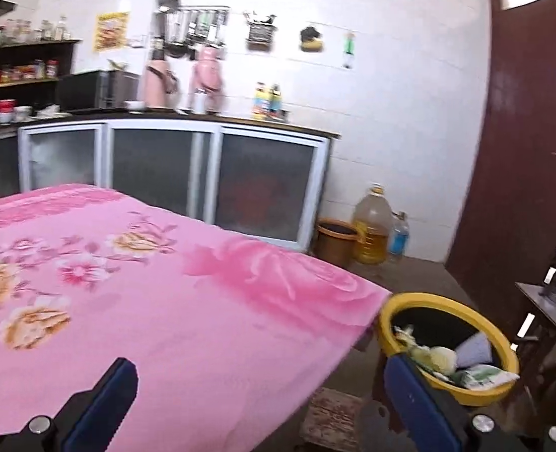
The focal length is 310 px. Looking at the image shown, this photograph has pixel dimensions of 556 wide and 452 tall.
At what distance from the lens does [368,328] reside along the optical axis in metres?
0.38

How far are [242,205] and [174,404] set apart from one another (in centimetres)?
135.8

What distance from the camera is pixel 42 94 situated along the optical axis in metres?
1.75

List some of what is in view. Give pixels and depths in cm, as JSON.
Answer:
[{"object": "worktop", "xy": [110, 312], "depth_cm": 28.1}]

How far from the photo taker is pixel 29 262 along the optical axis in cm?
33.7

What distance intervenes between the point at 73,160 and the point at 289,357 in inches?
66.94

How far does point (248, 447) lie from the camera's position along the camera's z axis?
0.613 ft

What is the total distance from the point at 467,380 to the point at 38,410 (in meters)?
0.52

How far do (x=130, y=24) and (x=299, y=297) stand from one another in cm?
224.6

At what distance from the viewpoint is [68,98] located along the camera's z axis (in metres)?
1.47

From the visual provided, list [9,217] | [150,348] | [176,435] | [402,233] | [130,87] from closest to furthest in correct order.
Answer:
1. [176,435]
2. [150,348]
3. [9,217]
4. [130,87]
5. [402,233]

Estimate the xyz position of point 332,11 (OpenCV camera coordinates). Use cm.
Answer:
(37.1, -142.8, 165.7)

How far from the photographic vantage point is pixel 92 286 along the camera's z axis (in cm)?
31.9

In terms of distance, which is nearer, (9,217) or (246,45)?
(9,217)

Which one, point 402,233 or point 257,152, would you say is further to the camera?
point 402,233

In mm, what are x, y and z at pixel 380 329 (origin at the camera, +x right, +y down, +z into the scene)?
(159, 153, 435)

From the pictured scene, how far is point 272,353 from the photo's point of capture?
276mm

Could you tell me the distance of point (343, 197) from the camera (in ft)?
6.77
